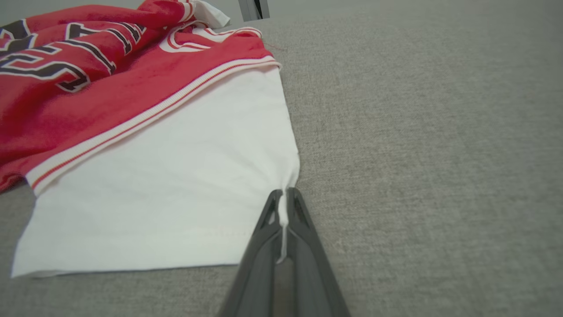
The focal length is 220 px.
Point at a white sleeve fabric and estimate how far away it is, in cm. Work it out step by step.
Position in the image: (153, 207)
Edge pixels: (55, 274), (293, 134)
Span in pixels = √((293 - 55)² + (274 - 134)²) = 276 px
Physical span ≈ 12.0 cm
Depth = focal length · physical span / span in pixels = 220 · 12.0 / 276 = 9.6 cm
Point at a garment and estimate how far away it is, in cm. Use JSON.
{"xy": [151, 152], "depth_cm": 11.3}
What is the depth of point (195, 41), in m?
0.213
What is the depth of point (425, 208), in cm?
8.5
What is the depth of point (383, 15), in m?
0.212
